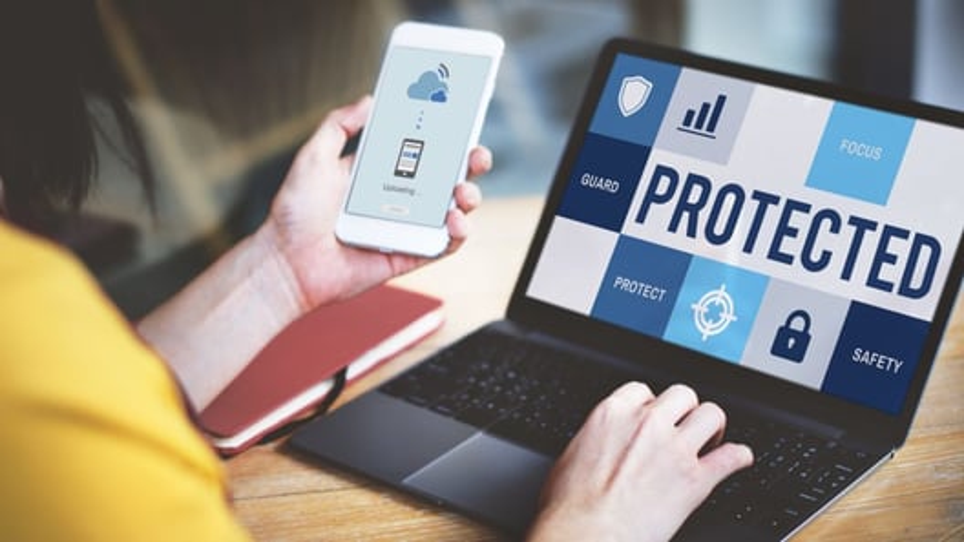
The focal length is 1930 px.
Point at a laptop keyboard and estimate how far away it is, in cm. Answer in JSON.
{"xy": [576, 387], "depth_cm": 110.6}
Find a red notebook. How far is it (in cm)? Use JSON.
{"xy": [316, 362], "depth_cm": 115.8}
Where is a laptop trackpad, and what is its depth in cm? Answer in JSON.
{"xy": [488, 480], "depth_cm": 103.9}
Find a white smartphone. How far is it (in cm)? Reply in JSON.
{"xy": [419, 137], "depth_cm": 114.1}
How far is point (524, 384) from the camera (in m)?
1.115
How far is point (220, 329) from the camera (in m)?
1.107
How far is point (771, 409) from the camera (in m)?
1.073
